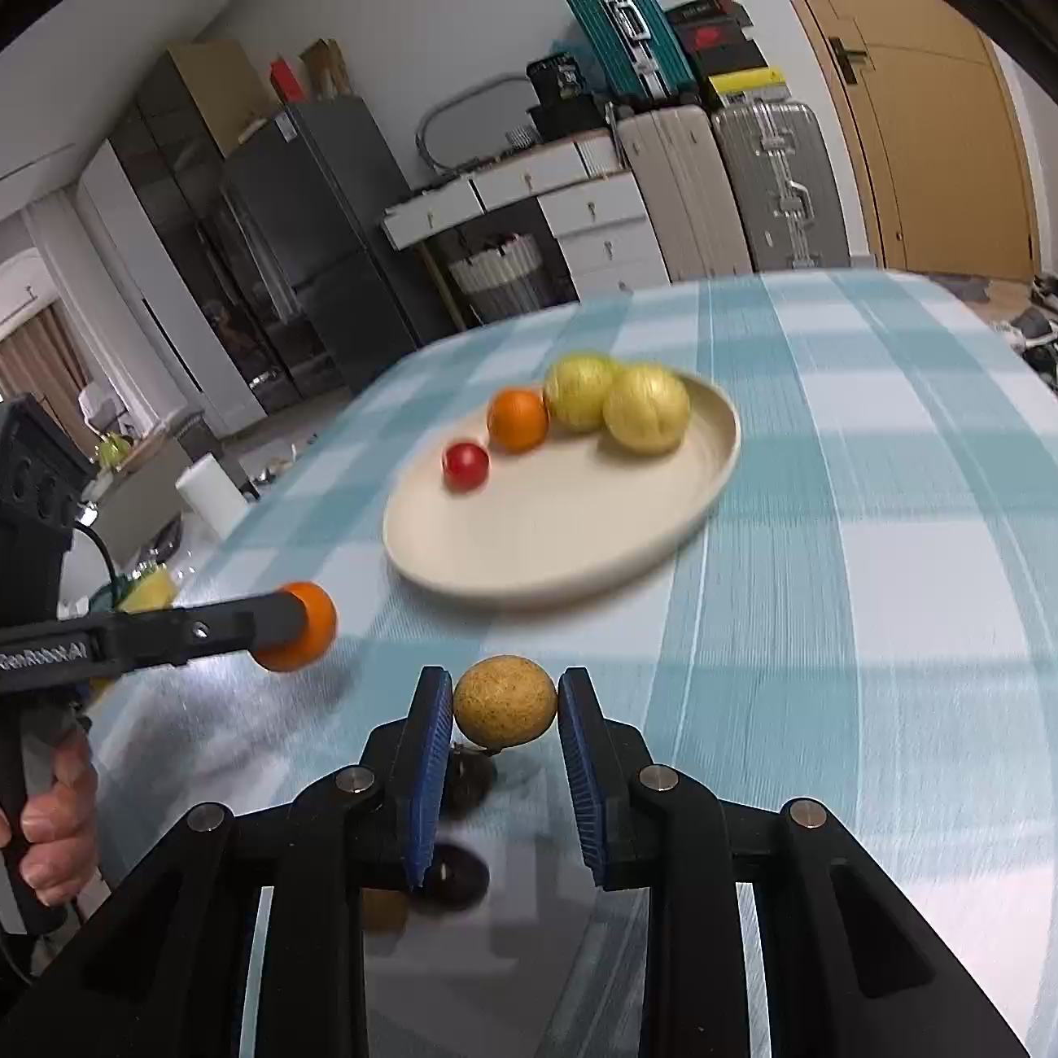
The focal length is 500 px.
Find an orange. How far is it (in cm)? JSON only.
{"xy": [518, 417], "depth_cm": 30.4}
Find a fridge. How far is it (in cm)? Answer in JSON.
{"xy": [309, 189], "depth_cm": 161.5}
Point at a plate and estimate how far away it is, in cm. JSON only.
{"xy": [567, 519], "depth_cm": 26.1}
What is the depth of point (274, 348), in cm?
270.3
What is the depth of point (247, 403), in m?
3.108
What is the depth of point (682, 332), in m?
0.393
